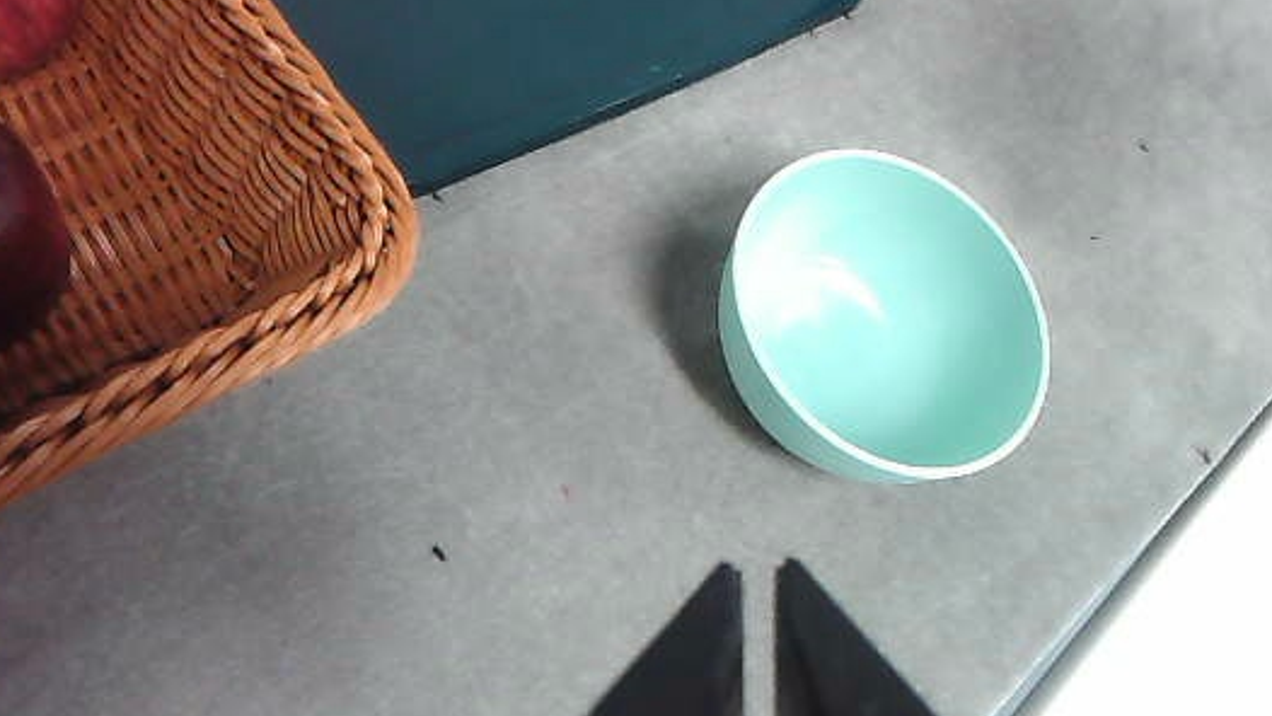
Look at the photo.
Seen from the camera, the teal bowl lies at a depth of 42.8 cm.
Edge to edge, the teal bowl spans 11.7 cm.
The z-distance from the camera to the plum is 25.4 cm.
